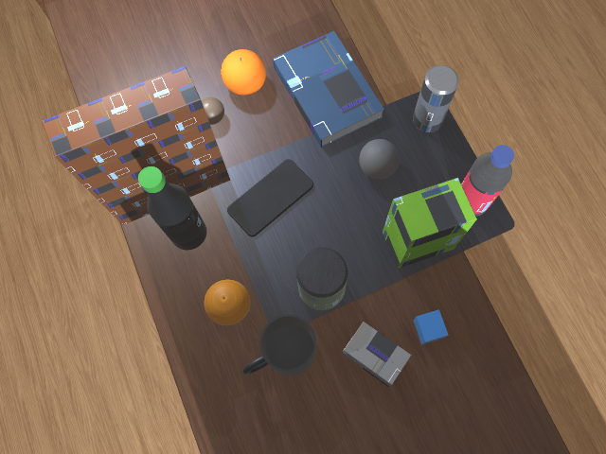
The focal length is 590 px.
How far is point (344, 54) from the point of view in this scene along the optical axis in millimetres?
1045

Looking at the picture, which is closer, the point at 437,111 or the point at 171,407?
the point at 437,111

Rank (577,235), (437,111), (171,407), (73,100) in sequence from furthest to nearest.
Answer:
(73,100) > (577,235) > (171,407) > (437,111)

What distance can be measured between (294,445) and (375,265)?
11.91 inches

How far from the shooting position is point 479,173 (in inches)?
33.59

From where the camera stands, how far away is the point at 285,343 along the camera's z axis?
0.914 metres

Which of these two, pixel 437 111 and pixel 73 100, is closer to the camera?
pixel 437 111

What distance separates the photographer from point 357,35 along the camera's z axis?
205.2 cm

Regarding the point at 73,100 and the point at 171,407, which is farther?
the point at 73,100

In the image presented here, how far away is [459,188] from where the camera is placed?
827 millimetres

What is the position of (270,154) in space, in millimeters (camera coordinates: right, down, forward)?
(-56, -124, 1020)

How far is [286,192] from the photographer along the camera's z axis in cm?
98.8

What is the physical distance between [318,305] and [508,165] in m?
0.345

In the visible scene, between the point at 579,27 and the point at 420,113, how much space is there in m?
1.414

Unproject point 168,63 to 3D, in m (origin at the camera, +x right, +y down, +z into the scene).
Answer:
(-0.243, -0.295, 1.083)

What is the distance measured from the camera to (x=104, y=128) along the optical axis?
0.745 metres

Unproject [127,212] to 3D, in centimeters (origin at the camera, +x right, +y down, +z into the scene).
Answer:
(-27.7, -2.3, 95.0)

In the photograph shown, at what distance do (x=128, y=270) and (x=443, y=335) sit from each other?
3.886 ft

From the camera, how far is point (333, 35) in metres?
1.058

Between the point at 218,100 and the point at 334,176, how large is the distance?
236 mm

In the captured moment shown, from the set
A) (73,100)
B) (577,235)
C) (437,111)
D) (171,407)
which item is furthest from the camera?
(73,100)

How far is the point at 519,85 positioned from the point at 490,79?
0.098 metres

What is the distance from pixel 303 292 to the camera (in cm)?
85.6
